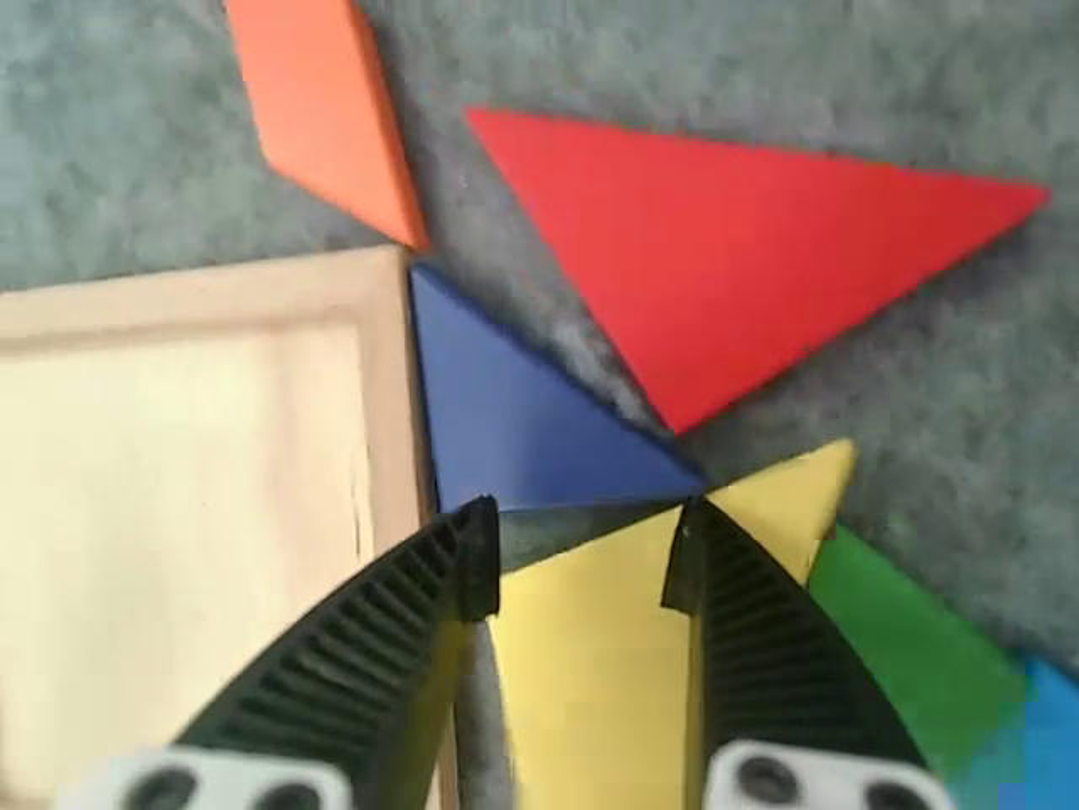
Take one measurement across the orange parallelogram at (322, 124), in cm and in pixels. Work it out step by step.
Physical size ~ 2.6 cm
Opposite edges: (259, 143), (389, 105)
Size in pixels = sqrt((389 - 259)**2 + (143 - 105)**2) = 135 px
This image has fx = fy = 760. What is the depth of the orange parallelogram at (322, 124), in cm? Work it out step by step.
Depth = focal length * physical size / size in pixels = 760 * 2.6 / 135 = 14.6 cm
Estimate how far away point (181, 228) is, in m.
0.154
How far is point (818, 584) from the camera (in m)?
0.124
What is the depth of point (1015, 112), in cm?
12.0
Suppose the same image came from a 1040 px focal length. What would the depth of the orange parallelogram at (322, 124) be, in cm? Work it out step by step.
Depth = focal length * physical size / size in pixels = 1040 * 2.6 / 135 = 20.0 cm
